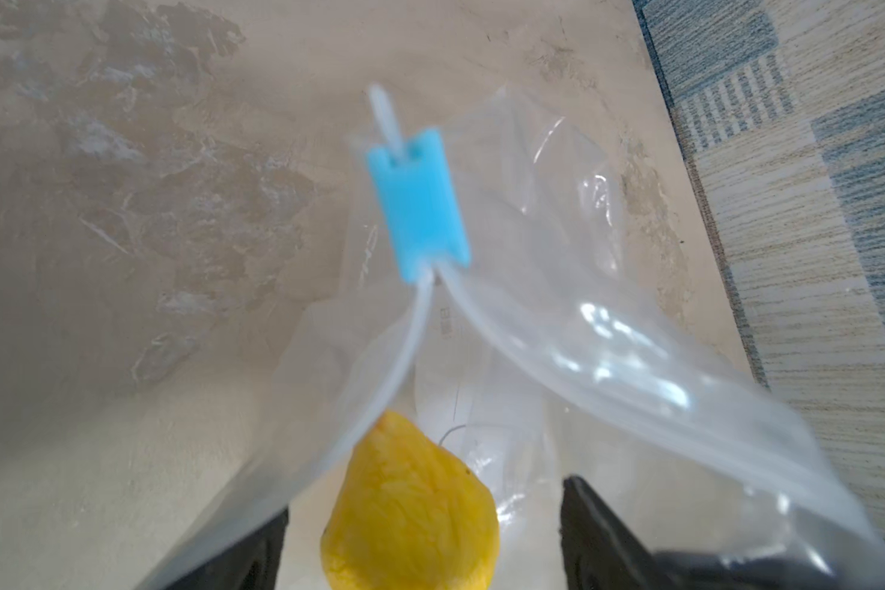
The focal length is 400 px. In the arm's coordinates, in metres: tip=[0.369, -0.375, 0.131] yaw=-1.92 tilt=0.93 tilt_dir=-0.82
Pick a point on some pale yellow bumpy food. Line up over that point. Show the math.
Pale yellow bumpy food: at (411, 531)
Spot straight below the gripper: (355, 483)
Gap right in the picture ~ 0.011 m
Gap up in the picture ~ -0.011 m
Picture right, in the arm's axes = (cos(yaw), sin(yaw)) = (cos(-1.92), sin(-1.92)) = (-0.342, -0.940)
Picture up, in the arm's axes = (-sin(yaw), cos(yaw)) = (0.940, -0.342)
Move = gap right * picture right + gap up * picture up = 0.011 * (-0.342, -0.940) + (-0.011) * (0.940, -0.342) = (-0.014, -0.007) m
Goal = tip + move = (0.369, -0.375) + (-0.014, -0.007) = (0.355, -0.382) m
Length of the move = sqrt((-0.014)**2 + (-0.007)**2) = 0.016 m
Lined up already (within 0.02 m)? 0.016 < 0.02, so yes
